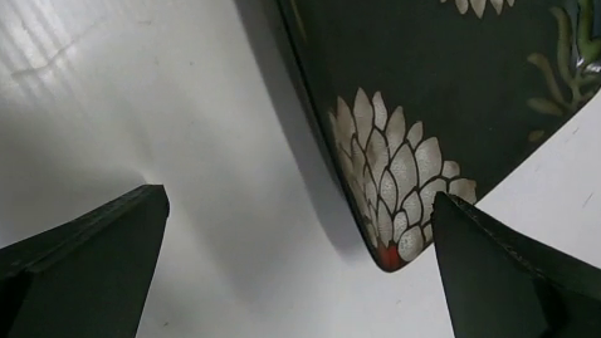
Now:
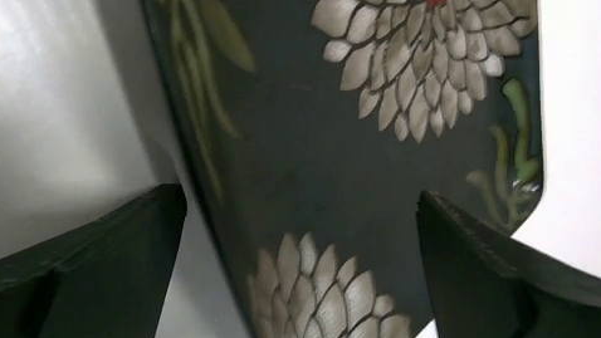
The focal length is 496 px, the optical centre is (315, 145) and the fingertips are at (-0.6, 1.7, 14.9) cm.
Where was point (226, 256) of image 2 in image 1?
[312, 91]
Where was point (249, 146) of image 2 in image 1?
[325, 1]
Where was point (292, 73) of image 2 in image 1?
out of view
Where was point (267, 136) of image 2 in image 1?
out of view
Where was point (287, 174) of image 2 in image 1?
[359, 32]
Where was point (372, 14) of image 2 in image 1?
out of view
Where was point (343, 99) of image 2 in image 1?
out of view
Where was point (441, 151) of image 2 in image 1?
[502, 28]
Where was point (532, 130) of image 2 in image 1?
[594, 10]
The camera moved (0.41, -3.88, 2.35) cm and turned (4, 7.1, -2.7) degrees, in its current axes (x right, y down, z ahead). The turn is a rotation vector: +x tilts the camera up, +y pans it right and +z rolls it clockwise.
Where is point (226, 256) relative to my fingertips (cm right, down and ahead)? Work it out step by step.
In image 1: (312, 91)
Lens distortion: small
Without the rotation = (312, 91) rotated by (-4, -7.1, 2.7) degrees = (252, 124)
Parallax in y = 124 − 256 = -132 px
Pixels from centre = 124 − 145 = -21 px
Depth = (focal length × move down − pixels from centre × move ahead) / parallax = (496 × (-3.88) − (-21) × 2.35) / (-132) = (-1924.48 − (-49.35)) / (-132) = -1875.13 / (-132) = 14.2 cm
Right of the camera = (x − centre x) × depth / focal length = (226 − 315) × 14.2 / 496 = -2.5 cm
Down from the camera = (y − centre y) × depth / focal length = (256 − 145) × 14.2 / 496 = 3.2 cm
From the fingertips = (right, down, depth) − fingertips = (-2.5, 3.2, 14.2) − (-0.6, 1.7, 14.9) = (-1.9, 1.5, -0.7) cm
If I closed now, would that point be between the fingertips? yes
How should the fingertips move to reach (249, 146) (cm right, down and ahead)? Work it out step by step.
In image 1: (325, 1)
Lens distortion: small
Without the rotation = (325, 1) rotated by (-4, -7.1, 2.7) degrees = (270, 37)
Parallax in y = 37 − 146 = -109 px
Pixels from centre = 37 − 145 = -108 px
Depth = (focal length × move down − pixels from centre × move ahead) / parallax = (496 × (-3.88) − (-108) × 2.35) / (-109) = (-1924.48 − (-253.8)) / (-109) = -1670.68 / (-109) = 15.3 cm
Right of the camera = (x − centre x) × depth / focal length = (249 − 315) × 15.3 / 496 = -2.0 cm
Down from the camera = (y − centre y) × depth / focal length = (146 − 145) × 15.3 / 496 = 0.0 cm
From the fingertips = (right, down, depth) − fingertips = (-2.0, 0.0, 15.3) − (-0.6, 1.7, 14.9) = (-1.4, -1.7, 0.4) cm
If I closed now, would that point be between the fingertips? maybe
